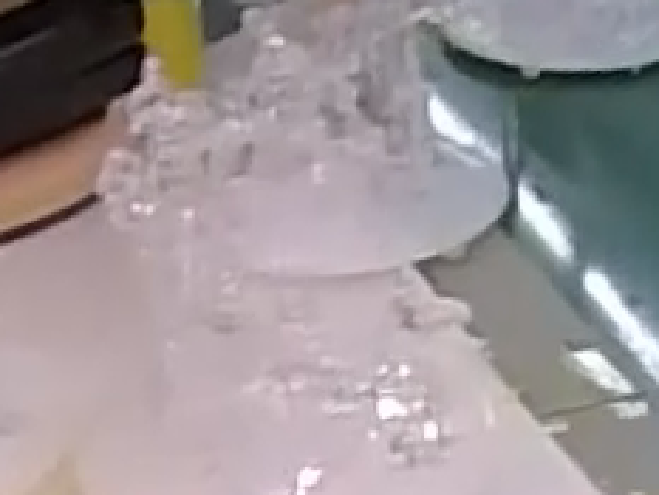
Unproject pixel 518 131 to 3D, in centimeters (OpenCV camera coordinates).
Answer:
(9.4, -5.8, 90.9)

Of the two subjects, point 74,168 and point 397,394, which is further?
point 74,168

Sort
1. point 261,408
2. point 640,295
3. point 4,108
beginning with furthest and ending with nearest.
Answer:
point 640,295, point 4,108, point 261,408

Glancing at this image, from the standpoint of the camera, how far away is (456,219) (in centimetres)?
70.4

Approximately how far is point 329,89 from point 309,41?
31 millimetres

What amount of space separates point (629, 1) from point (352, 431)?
0.418 m

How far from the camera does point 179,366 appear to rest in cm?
55.6

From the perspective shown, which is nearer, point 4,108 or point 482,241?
point 482,241

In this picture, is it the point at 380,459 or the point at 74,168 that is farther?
the point at 74,168

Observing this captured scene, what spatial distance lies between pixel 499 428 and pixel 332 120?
0.543 ft

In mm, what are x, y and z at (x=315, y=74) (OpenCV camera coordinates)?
(-5, -63, 669)

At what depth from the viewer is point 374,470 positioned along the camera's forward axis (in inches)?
21.11

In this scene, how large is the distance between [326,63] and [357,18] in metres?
0.022

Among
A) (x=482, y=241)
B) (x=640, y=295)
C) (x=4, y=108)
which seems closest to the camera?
(x=482, y=241)

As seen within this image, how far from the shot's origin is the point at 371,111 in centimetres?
69.5

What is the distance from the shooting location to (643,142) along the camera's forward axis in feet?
3.045

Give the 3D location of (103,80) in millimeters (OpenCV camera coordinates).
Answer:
(-90, -67, 749)

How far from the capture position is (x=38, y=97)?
767 millimetres

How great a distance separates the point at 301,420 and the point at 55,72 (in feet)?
0.922

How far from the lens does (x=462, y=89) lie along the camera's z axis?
34.57 inches

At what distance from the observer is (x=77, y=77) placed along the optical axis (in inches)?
29.89

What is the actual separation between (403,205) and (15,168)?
6.07 inches

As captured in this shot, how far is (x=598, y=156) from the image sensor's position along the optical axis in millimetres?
932
